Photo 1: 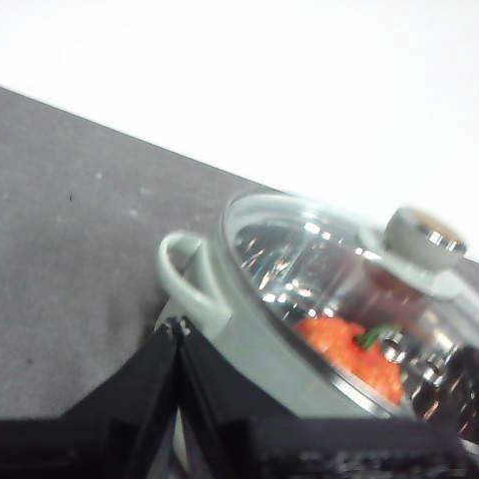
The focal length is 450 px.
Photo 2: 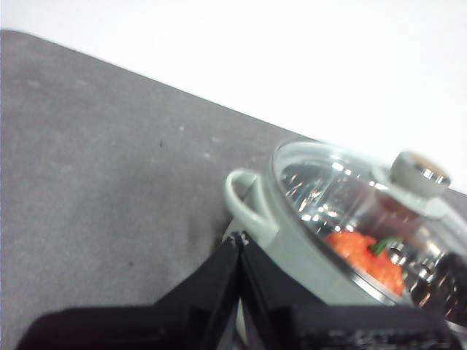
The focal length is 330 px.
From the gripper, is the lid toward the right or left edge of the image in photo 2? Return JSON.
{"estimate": "right"}
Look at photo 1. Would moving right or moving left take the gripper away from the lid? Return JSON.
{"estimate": "left"}
